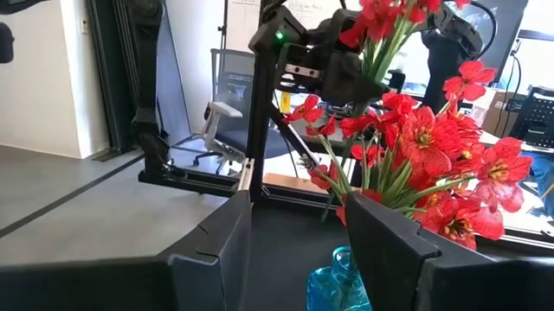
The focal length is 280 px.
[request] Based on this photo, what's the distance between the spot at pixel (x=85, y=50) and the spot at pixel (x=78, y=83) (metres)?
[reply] 0.306
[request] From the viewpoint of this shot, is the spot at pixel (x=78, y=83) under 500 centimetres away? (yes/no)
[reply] yes
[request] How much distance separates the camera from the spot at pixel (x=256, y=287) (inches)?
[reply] 16.6
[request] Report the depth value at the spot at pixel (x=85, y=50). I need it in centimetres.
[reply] 254.4
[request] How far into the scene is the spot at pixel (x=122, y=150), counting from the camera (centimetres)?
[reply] 302.6
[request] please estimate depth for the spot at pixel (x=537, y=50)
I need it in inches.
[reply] 116.5
